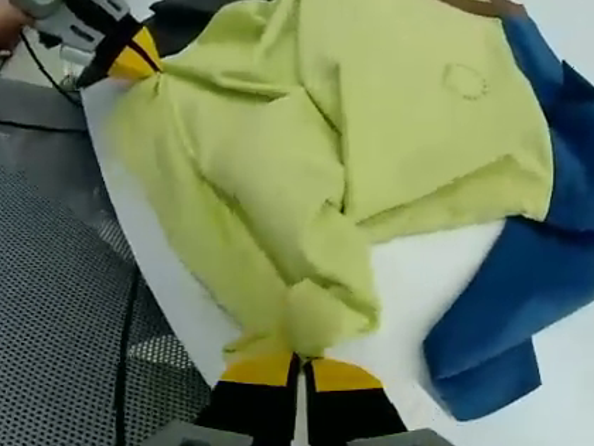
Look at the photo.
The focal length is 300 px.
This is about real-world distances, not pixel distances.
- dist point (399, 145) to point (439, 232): 5.6 cm
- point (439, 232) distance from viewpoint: 15.0 cm
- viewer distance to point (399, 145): 16.4 cm
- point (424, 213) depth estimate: 15.2 cm
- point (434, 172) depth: 15.5 cm
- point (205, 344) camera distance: 16.1 cm
